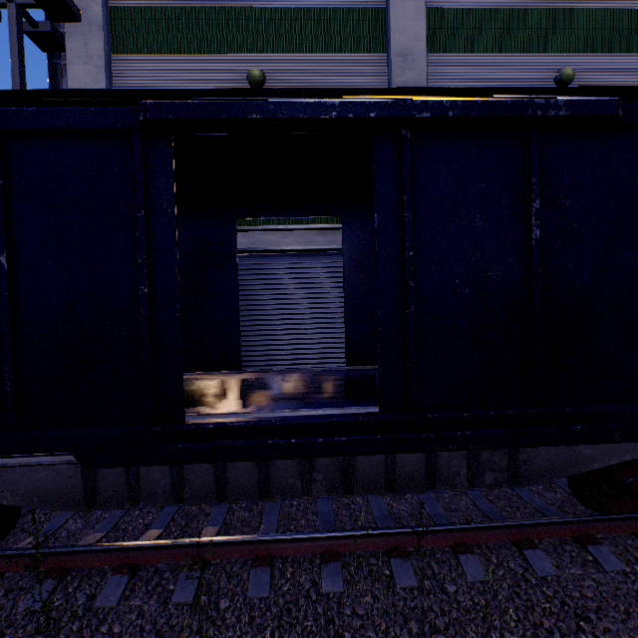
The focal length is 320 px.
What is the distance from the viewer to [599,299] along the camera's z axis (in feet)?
11.1

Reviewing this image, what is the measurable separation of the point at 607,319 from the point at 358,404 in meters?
2.83

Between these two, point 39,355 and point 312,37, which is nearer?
point 39,355

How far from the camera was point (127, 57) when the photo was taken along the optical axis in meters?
8.05

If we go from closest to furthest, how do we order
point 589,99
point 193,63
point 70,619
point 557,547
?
point 70,619 < point 589,99 < point 557,547 < point 193,63

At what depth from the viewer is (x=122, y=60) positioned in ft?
26.4

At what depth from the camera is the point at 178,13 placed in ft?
26.5

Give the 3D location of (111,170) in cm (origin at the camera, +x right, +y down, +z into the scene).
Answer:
(-206, -147, 317)

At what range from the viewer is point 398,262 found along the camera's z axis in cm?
330

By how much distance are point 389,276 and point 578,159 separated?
92.5 inches

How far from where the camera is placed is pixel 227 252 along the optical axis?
6102 millimetres

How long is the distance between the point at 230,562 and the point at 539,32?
13322 mm

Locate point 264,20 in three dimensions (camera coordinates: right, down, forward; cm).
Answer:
(-139, -763, 816)

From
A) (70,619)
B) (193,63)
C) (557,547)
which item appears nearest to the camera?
(70,619)

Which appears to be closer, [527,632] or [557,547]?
[527,632]

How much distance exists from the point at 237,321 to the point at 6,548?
4.10m

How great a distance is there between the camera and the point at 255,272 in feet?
28.1

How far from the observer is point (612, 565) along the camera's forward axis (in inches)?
135

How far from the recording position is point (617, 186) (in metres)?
3.37

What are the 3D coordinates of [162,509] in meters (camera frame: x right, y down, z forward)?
(-2.27, 2.78, 4.64)

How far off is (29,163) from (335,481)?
14.8ft

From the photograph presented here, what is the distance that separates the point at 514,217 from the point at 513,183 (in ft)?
1.15
